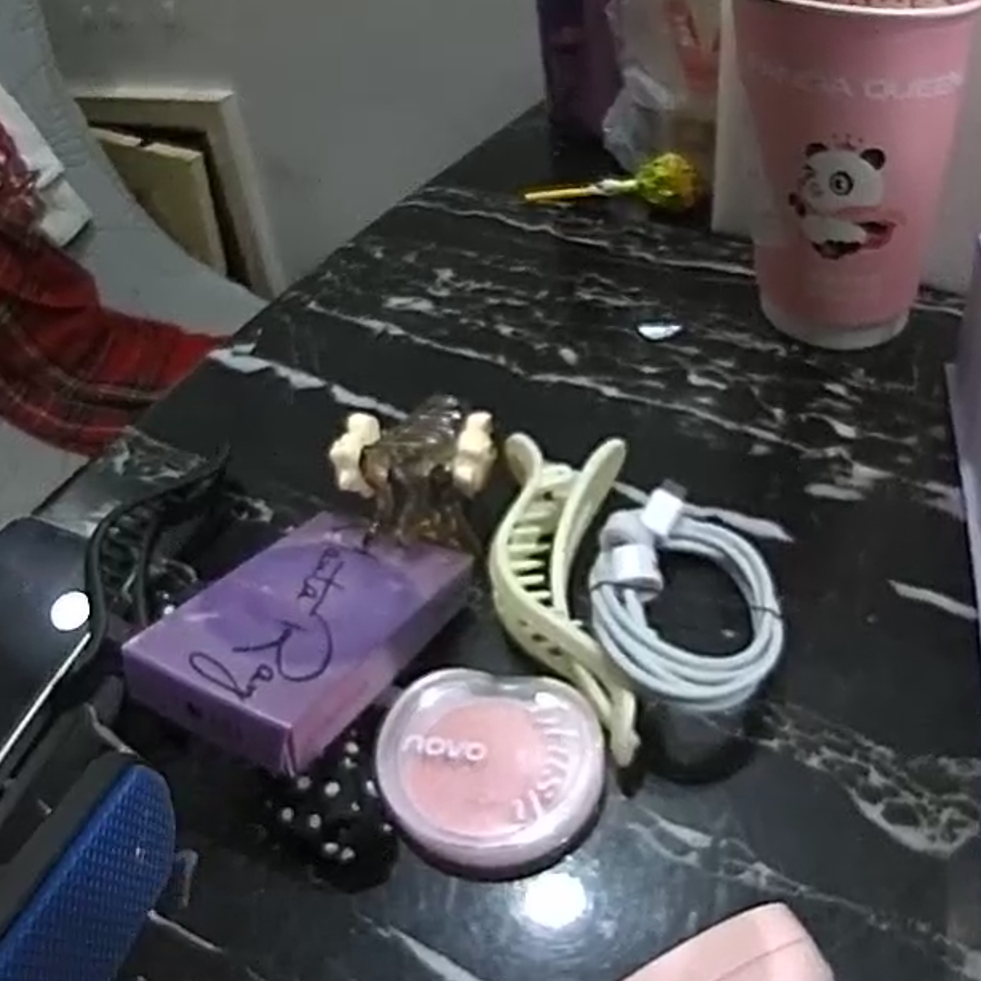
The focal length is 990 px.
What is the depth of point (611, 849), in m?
0.220
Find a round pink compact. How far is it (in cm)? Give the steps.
Location: (486, 766)
Opposite edges: (375, 763), (604, 786)
Size in pixels = sqrt((604 - 375)**2 + (786 - 763)**2) = 230 px
Real size ~ 5.6 cm
Depth = focal length * real size / size in pixels = 990 * 5.6 / 230 = 24.1 cm
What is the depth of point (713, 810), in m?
0.225
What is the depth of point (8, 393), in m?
0.771
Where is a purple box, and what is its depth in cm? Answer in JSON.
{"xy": [299, 636], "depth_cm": 22.5}
